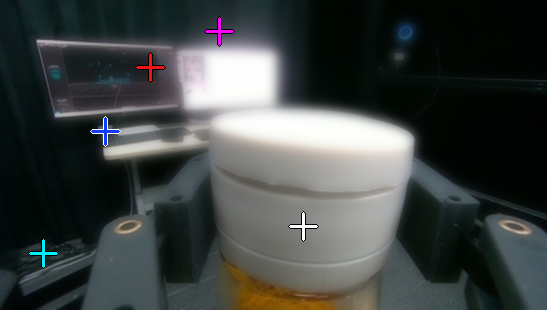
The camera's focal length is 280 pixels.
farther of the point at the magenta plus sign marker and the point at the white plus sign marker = point at the magenta plus sign marker
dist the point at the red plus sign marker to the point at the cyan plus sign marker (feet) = 4
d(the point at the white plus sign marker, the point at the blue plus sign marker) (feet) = 5
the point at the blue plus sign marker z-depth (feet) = 5
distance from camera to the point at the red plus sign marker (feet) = 5
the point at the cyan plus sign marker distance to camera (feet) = 5
